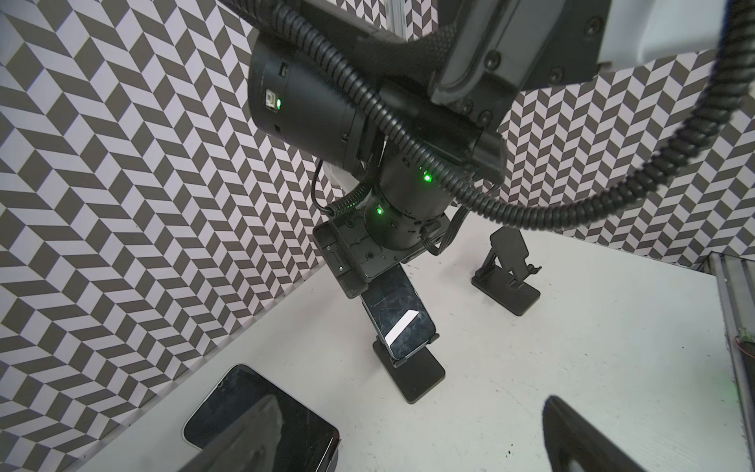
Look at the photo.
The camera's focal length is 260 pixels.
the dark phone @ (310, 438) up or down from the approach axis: Down.
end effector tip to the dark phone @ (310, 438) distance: 10 inches.
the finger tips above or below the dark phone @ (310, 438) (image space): Above.
